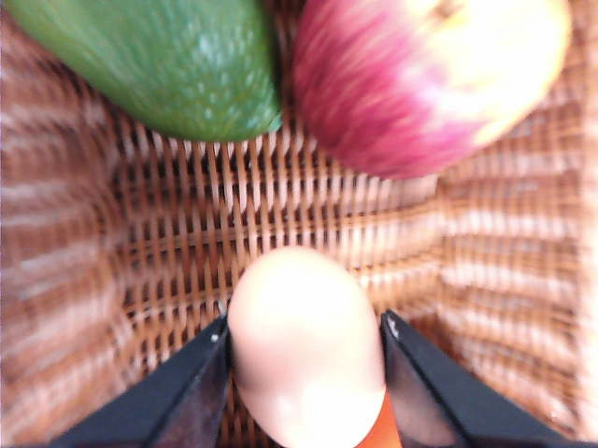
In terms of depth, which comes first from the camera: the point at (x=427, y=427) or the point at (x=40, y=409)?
The point at (x=427, y=427)

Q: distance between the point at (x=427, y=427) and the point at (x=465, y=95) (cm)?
7.4 centimeters

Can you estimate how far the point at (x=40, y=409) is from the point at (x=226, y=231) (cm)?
8.0 centimeters

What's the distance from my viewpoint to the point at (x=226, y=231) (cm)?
16.5 centimeters

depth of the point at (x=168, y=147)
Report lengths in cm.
15.7 centimeters

